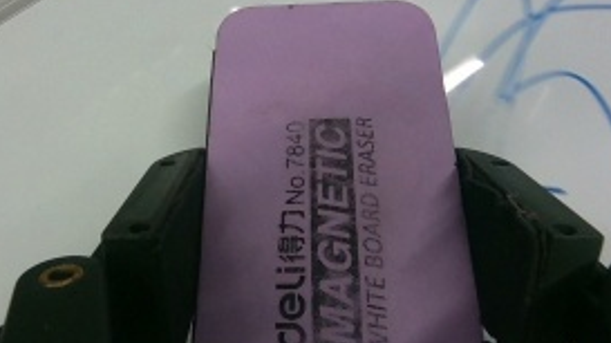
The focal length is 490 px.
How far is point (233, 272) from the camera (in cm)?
8.0
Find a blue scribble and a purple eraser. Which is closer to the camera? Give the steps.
Blue scribble: at (518, 84), depth ≈ 13.0 cm
Purple eraser: at (339, 335), depth ≈ 7.5 cm
Comparison: 7.5 < 13.0
Answer: purple eraser
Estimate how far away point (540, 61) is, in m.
0.132
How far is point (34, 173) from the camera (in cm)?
14.0
